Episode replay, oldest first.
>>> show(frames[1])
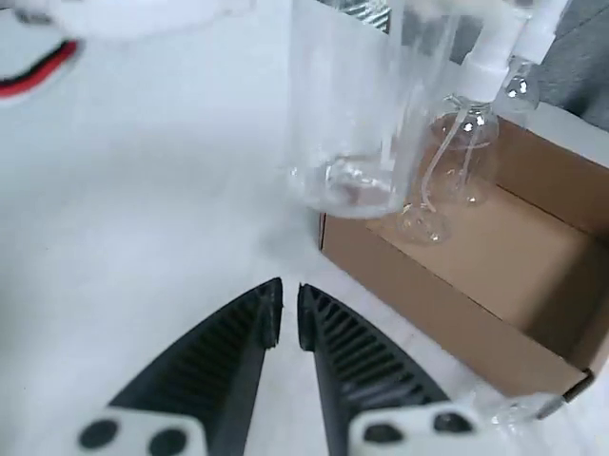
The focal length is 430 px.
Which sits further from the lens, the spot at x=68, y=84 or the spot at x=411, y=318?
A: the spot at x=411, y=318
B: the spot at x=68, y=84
B
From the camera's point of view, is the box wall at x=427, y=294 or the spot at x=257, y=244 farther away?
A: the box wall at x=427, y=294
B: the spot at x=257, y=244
B
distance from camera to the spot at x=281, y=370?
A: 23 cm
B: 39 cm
A
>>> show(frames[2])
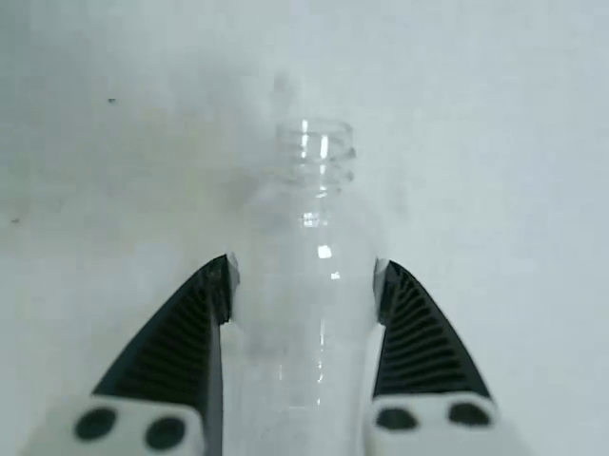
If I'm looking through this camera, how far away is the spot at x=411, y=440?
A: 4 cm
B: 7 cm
B
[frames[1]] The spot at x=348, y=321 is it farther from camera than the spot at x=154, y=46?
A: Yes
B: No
B
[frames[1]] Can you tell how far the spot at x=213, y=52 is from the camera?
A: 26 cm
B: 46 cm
B
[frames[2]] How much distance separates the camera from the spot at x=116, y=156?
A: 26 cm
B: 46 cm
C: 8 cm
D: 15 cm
D
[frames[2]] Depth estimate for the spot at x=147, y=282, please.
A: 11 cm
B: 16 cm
B
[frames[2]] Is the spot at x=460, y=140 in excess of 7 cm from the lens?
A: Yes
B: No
A
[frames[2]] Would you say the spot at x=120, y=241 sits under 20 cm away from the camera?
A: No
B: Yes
B
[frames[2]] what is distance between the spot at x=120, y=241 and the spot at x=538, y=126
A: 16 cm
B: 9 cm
A
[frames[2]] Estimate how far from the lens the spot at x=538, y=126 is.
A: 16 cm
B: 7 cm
A
